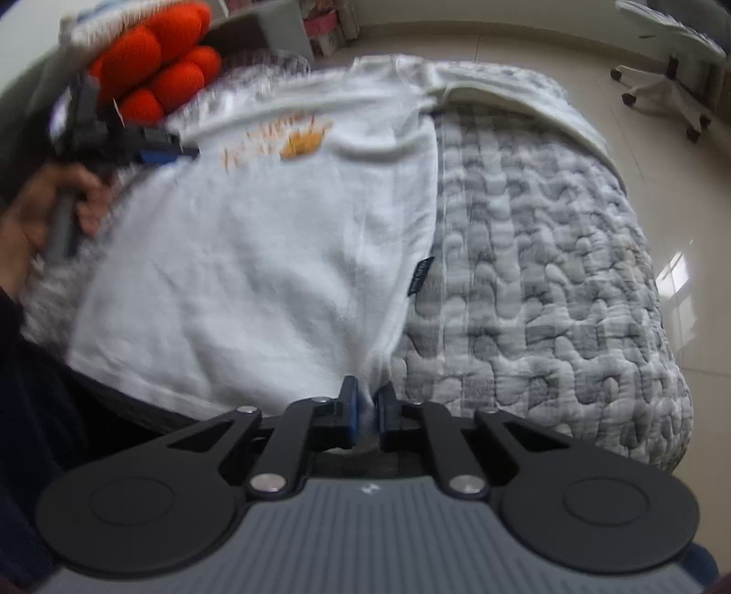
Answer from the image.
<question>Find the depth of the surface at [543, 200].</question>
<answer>Roughly 0.224 m from the viewpoint.</answer>
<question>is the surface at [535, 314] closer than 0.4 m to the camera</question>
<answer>yes</answer>
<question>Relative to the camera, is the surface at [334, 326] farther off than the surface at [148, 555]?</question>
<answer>yes</answer>
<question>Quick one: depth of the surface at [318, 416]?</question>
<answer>Looks like 0.096 m.</answer>
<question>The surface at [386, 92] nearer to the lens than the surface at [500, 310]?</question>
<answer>no</answer>
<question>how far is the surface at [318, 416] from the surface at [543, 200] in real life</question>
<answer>approx 0.225 m</answer>
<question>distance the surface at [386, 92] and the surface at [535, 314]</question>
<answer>0.304 m</answer>
